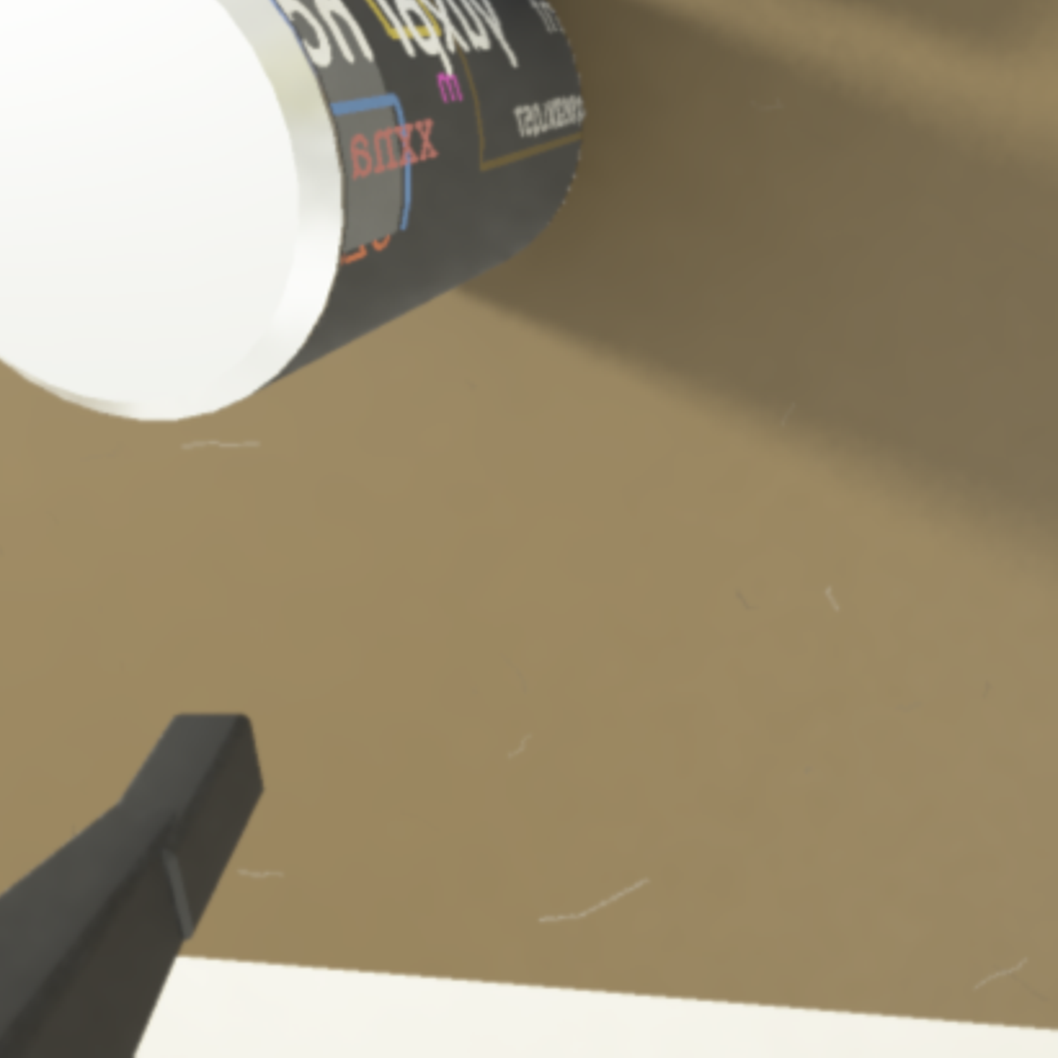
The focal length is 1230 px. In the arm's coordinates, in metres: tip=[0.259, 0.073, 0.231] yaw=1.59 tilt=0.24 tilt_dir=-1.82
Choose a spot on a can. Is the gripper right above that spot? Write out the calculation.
Can: at (210, 130)
Going straight down, the gripper lands at: (892, 289)
Gap right in the image ≈ -0.081 m
Gap up in the image ≈ 0.043 m
Image right, in the arm's axes = (cos(yaw), sin(yaw)) = (cos(1.59), sin(1.59)) = (-0.019, 1.000)
Image up, in the arm's axes = (-sin(yaw), cos(yaw)) = (-1.000, -0.019)
Move = gap right × image right + gap up × image up = -0.081 × (-0.019, 1.000) + 0.043 × (-1.000, -0.019) = (-0.041, -0.082) m
Goal = tip + move = (0.259, 0.073) + (-0.041, -0.082) = (0.218, -0.009) m
Length of the move = √((-0.041)² + (-0.082)²) = 0.092 m
Lined up (within 0.02 m)? 0.092 ≥ 0.02, so no
